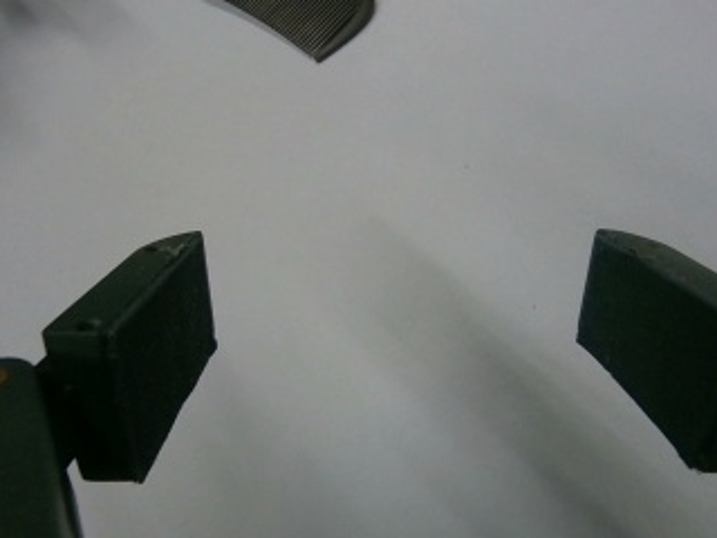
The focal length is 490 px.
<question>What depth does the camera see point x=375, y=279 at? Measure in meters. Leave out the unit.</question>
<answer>0.166</answer>
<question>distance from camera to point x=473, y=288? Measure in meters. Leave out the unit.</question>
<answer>0.155</answer>
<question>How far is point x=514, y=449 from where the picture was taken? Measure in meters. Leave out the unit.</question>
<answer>0.131</answer>
